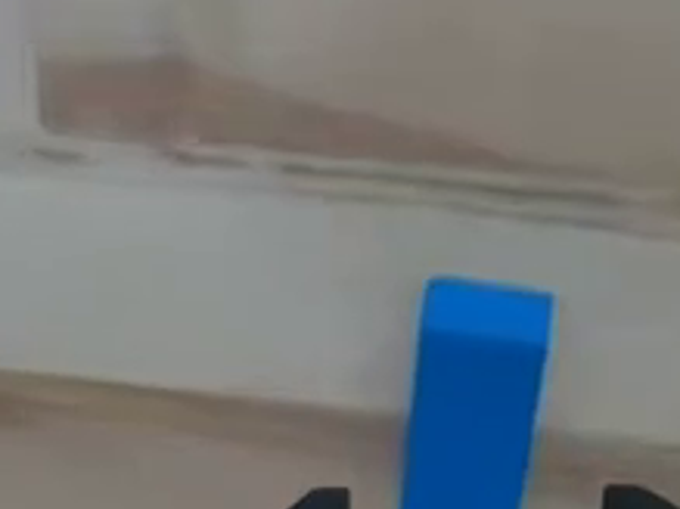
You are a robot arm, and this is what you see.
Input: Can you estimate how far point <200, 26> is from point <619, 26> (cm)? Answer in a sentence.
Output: The 3D distance between point <619, 26> and point <200, 26> comes to 6.2 centimetres.
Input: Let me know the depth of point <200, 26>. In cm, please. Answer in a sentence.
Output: The distance between the lens and point <200, 26> is 15.8 centimetres.
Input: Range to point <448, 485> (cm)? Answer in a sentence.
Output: In camera coordinates, point <448, 485> has a depth of 17.0 centimetres.
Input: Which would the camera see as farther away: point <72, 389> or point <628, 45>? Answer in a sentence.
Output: In terms of distance to the camera, between point <72, 389> and point <628, 45> the larger belongs to point <72, 389>.
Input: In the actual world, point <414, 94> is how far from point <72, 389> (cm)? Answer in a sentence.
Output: The Euclidean distance from point <414, 94> to point <72, 389> measures 8.3 centimetres.
